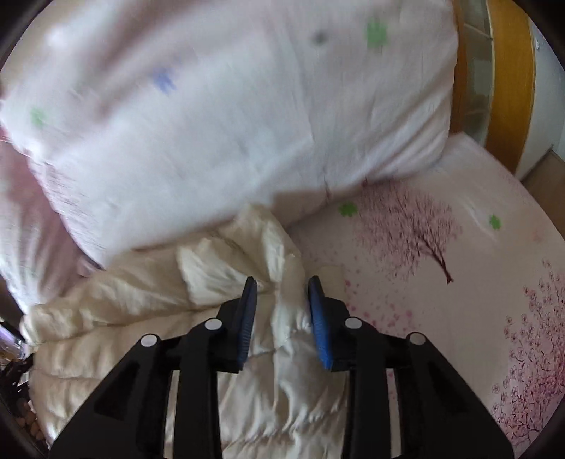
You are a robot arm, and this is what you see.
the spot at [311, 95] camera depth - 10.0 centimetres
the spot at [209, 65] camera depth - 8.0 centimetres
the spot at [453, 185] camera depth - 20.0 centimetres
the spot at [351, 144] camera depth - 13.7 centimetres
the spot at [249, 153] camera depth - 12.5 centimetres
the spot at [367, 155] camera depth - 15.3 centimetres
